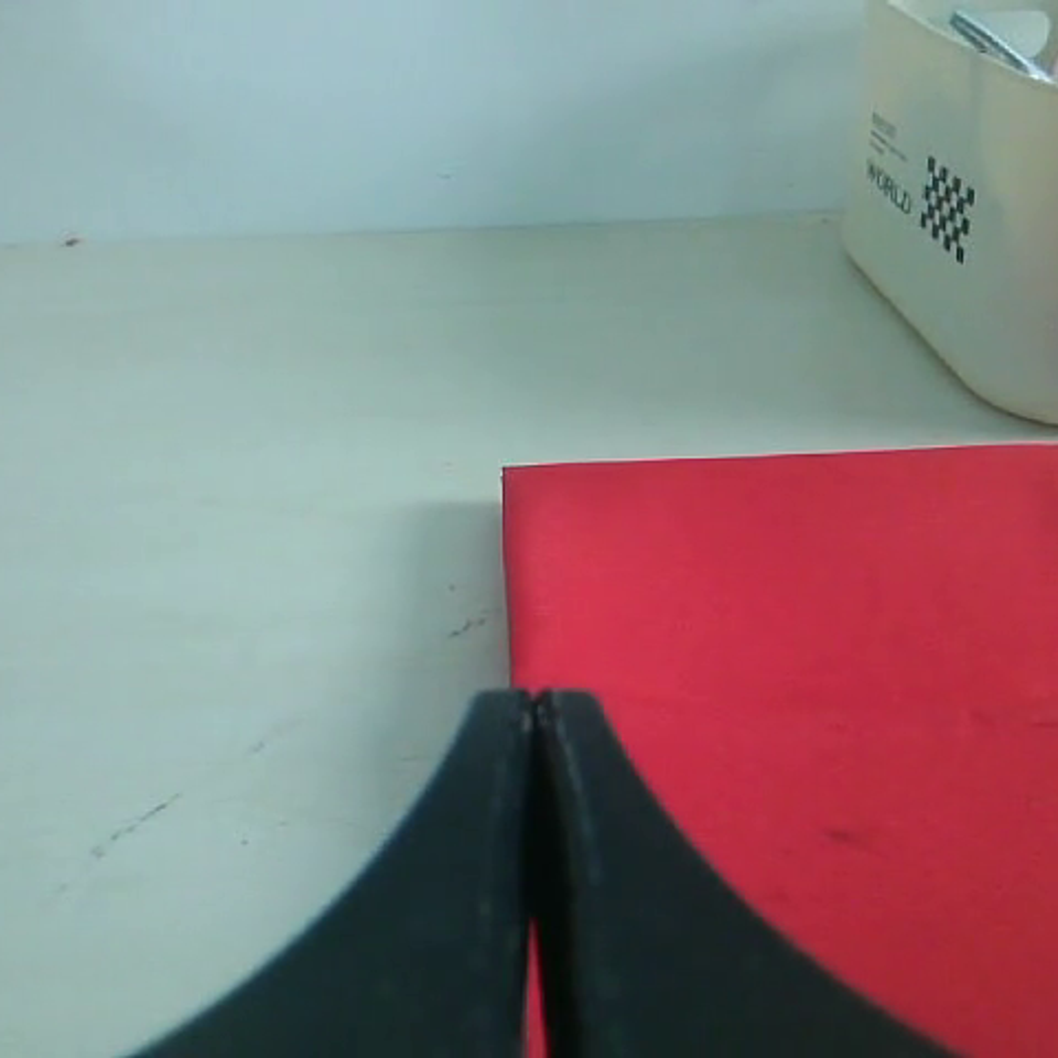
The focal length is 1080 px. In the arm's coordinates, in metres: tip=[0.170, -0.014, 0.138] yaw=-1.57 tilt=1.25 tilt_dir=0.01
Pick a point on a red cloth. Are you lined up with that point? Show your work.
Red cloth: at (922, 688)
Where the gripper would land if it went straight down: below the image
Gap right in the image ≈ 0.117 m
Gap up in the image ≈ 0.151 m
Image right, in the arm's axes = (cos(yaw), sin(yaw)) = (cos(-1.57), sin(-1.57)) = (0.001, -1.000)
Image up, in the arm's axes = (-sin(yaw), cos(yaw)) = (1.000, 0.001)
Move = gap right * image right + gap up * image up = 0.117 * (0.001, -1.000) + 0.151 * (1.000, 0.001) = (0.151, -0.117) m
Target = tip + move = (0.170, -0.014) + (0.151, -0.117) = (0.321, -0.131) m
Length of the move = sqrt(0.151^2 + (-0.117)^2) = 0.191 m
Lined up (within 0.02 m)? 0.191 >= 0.02, so no
